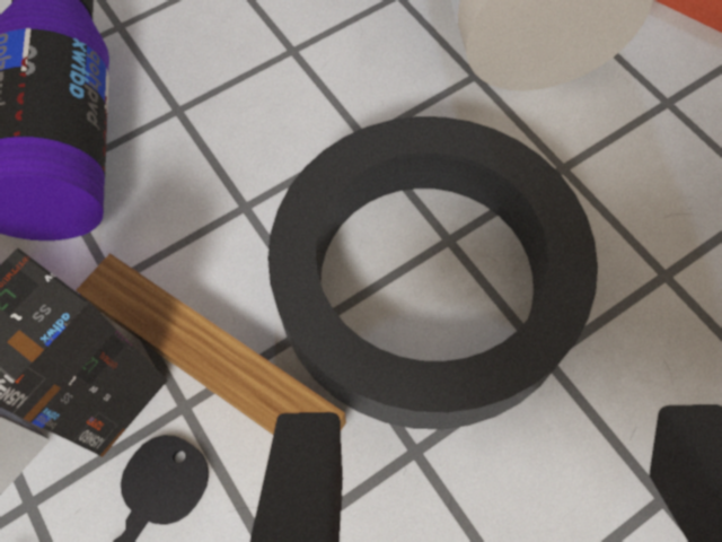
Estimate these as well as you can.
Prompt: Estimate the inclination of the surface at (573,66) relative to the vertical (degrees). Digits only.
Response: 0

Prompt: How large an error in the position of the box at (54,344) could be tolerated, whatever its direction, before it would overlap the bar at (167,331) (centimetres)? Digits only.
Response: 0.5

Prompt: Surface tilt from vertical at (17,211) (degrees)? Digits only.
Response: 0

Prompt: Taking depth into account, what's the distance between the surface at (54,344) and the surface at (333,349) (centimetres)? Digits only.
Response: 8.0

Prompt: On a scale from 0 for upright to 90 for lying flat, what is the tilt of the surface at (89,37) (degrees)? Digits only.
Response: 26

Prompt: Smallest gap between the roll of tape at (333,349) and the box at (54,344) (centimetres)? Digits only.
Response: 4.2

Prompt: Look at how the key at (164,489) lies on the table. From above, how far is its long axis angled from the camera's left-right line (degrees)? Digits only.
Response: 59

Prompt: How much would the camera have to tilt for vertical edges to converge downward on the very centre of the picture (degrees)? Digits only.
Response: 25

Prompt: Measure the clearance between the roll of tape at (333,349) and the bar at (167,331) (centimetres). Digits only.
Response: 0.5

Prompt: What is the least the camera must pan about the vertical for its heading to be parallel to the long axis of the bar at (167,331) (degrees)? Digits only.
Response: 53

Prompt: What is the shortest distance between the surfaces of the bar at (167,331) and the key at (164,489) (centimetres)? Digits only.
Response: 1.7

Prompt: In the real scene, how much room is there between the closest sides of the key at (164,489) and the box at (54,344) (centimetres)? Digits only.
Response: 0.8

